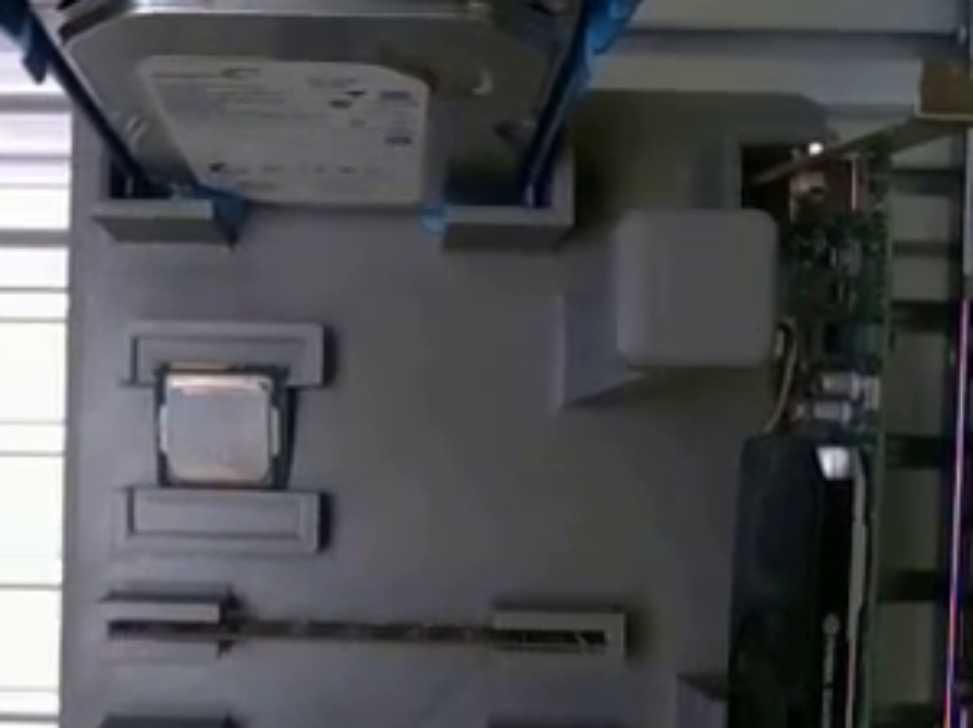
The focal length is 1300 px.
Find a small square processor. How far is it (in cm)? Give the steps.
Position in the image: (217, 426)
Edge pixels: (156, 422), (283, 432)
Span in pixels = sqrt((283 - 156)^2 + (432 - 422)^2) = 127 px
Real span: about 3.6 cm
Distance = focal length * real span / span in pixels = 1300 * 3.6 / 127 = 36.9 cm
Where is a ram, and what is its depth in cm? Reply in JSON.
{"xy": [364, 631], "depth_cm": 36.9}
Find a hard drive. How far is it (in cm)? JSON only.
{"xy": [295, 99], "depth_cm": 27.3}
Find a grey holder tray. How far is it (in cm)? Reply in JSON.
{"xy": [448, 507], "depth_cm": 37.0}
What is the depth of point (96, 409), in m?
0.371
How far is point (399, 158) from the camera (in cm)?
31.3
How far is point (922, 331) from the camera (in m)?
0.376
